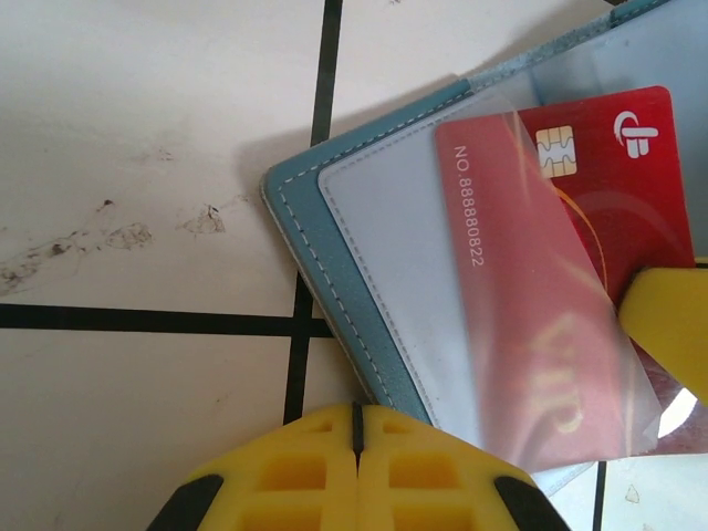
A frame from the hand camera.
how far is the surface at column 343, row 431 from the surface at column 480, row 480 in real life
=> Approx. 25 millimeters
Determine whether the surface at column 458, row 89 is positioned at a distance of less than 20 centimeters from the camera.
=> Yes
